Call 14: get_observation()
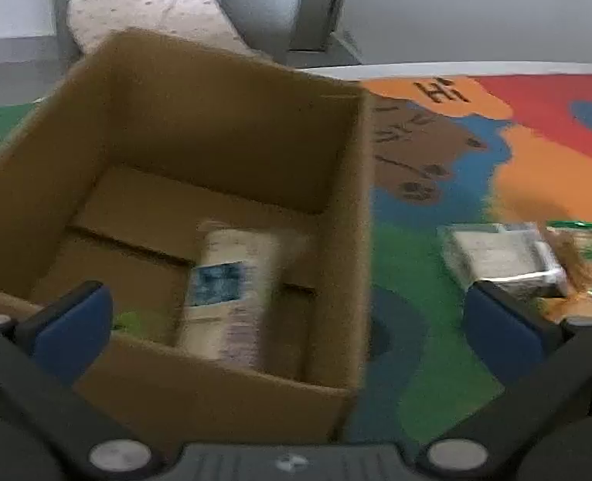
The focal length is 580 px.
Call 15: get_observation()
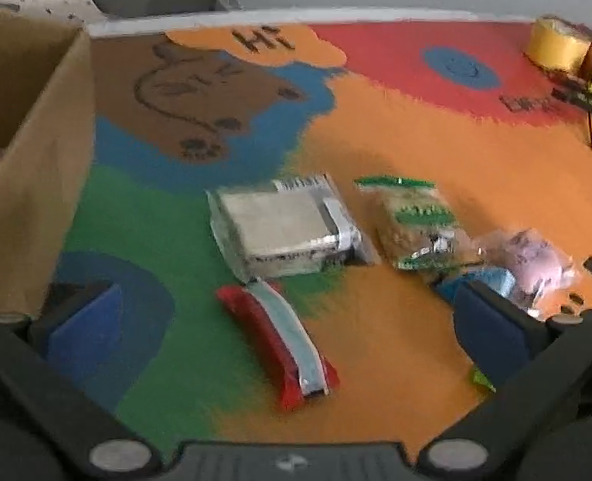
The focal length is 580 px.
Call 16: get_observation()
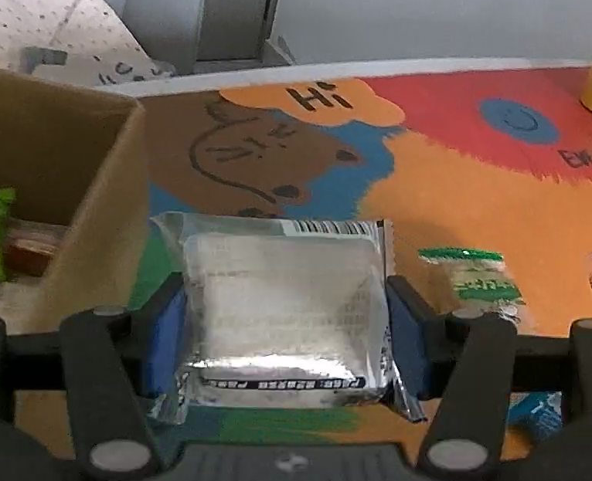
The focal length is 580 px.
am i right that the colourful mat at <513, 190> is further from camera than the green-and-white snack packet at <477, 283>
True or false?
true
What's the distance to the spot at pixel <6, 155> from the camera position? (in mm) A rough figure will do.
~264 millimetres
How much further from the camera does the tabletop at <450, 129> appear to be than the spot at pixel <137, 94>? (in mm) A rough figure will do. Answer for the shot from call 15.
~75 millimetres
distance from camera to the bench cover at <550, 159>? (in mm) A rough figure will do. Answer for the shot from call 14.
~504 millimetres
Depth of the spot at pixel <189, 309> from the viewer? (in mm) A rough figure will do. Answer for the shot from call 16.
~140 millimetres
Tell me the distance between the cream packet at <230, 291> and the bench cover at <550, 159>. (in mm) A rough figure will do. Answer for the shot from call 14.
~371 millimetres
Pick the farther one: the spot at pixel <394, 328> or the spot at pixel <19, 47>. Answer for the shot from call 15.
the spot at pixel <394, 328>
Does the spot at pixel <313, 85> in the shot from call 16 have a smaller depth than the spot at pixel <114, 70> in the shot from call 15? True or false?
false
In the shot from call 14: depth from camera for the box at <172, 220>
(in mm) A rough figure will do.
~338 millimetres
